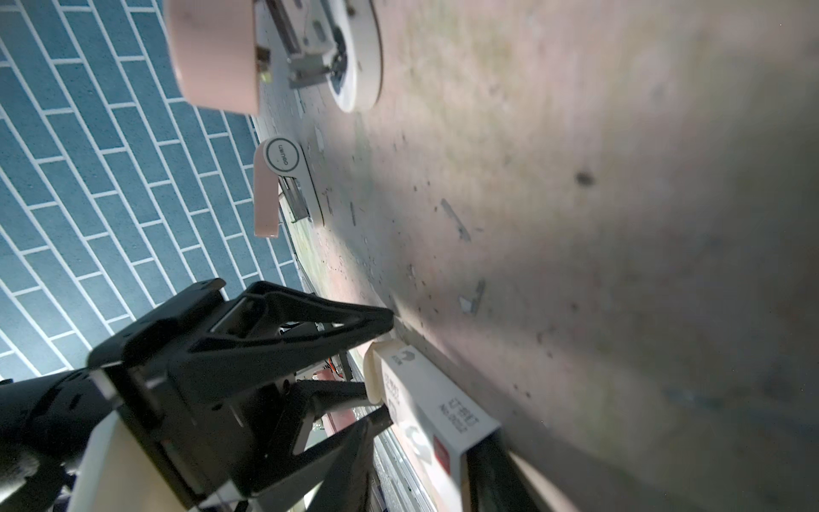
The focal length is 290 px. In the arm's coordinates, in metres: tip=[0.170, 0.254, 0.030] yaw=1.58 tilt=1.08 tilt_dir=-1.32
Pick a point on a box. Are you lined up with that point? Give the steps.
Box: pixel (438, 411)
Where the gripper would land, going straight down: (418, 429)
Offset right in the picture ≈ 0.003 m
Offset up in the picture ≈ 0.012 m
Picture right, in the arm's axes = (cos(yaw), sin(yaw)) = (cos(1.58), sin(1.58)) = (-0.009, 1.000)
Picture up, in the arm's axes = (-sin(yaw), cos(yaw)) = (-1.000, -0.009)
Move = offset right × picture right + offset up × picture up = 0.003 × (-0.009, 1.000) + 0.012 × (-1.000, -0.009) = (-0.012, 0.003) m
Goal = tip + move = (0.170, 0.254) + (-0.012, 0.003) = (0.158, 0.257) m
Length of the move = √((-0.012)² + 0.003²) = 0.012 m
Lined up (within 0.02 m)? 0.012 < 0.02, so yes
